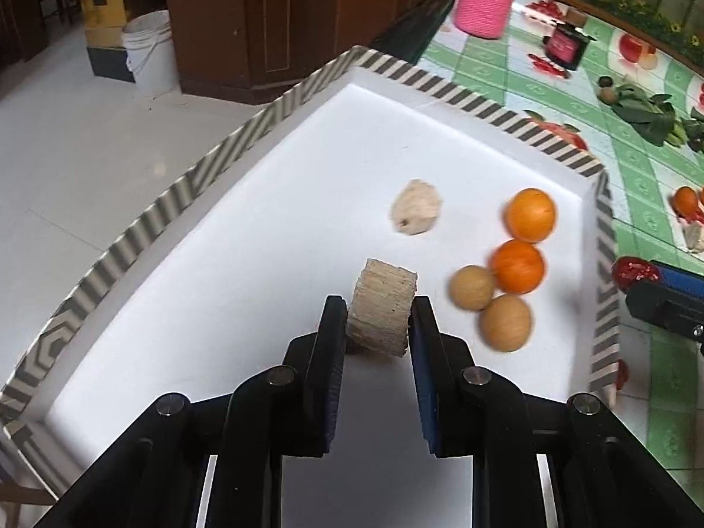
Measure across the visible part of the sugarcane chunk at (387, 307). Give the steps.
Real size ≈ 1.8 cm
Endpoints: (350, 302), (409, 311)
Apparent size = √((409 − 350)² + (311 − 302)²) = 60 px
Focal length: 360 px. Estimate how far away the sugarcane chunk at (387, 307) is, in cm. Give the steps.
Distance = focal length × real size / apparent size = 360 × 1.8 / 60 = 10.8 cm
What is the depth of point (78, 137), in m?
1.27
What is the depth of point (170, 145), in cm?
129.2
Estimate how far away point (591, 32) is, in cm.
50.8
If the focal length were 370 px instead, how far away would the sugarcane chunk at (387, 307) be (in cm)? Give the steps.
Distance = focal length × real size / apparent size = 370 × 1.8 / 60 = 11.1 cm
